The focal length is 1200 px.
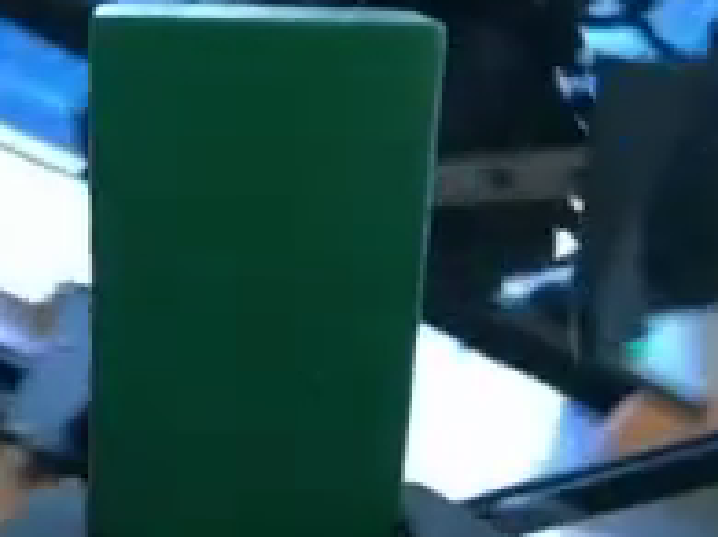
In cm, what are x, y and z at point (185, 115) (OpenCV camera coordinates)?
(-1.4, -1.2, 9.1)

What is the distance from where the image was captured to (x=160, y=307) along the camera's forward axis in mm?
94

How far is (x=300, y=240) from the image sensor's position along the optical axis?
3.70 inches

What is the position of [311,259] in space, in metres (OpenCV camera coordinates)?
(-0.004, -0.001, 0.094)

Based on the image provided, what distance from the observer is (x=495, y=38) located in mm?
313

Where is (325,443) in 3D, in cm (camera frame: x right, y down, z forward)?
(-0.3, 1.4, 9.7)

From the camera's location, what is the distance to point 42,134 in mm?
3254

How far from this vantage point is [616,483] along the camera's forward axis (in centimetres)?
64.1

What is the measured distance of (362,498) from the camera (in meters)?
0.099

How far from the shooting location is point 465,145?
31.4cm

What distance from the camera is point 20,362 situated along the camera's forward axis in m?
0.667

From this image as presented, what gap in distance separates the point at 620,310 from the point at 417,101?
192 mm

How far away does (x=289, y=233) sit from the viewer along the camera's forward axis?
94mm
